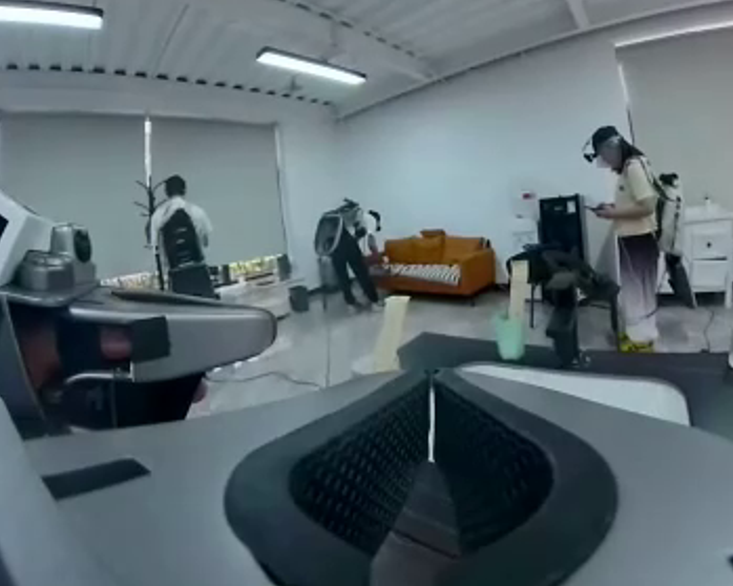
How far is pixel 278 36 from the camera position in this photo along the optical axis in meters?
2.38

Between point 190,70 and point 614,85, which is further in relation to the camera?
point 190,70

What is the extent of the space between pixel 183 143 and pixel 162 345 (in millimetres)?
4293

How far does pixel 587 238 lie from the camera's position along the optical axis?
99.68 inches

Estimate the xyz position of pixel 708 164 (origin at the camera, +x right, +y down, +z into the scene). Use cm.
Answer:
(296.1, -95.7, 160.9)

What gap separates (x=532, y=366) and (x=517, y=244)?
2665 millimetres

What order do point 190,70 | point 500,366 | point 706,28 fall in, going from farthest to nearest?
point 190,70 → point 706,28 → point 500,366

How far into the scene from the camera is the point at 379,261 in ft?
13.49

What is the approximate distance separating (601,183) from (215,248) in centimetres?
448.5

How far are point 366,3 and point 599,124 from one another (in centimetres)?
243.2

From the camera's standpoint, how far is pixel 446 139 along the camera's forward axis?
335.7 centimetres

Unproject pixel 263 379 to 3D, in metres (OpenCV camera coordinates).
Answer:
(-0.763, 0.645, 2.433)

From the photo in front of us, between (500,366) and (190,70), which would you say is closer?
(500,366)

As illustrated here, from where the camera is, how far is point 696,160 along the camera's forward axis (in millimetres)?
1680

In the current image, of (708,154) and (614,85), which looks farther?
(614,85)

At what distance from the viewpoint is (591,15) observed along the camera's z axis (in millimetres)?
1657

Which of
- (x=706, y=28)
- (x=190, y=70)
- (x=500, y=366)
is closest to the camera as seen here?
(x=500, y=366)

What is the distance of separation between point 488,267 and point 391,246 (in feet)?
4.46

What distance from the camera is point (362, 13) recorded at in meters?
2.05

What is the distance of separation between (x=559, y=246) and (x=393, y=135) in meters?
2.61

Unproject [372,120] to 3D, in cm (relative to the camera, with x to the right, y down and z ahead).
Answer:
(1.1, -238.8, 404.4)

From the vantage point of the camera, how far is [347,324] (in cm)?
330.7

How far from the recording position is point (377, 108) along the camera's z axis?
12.921ft
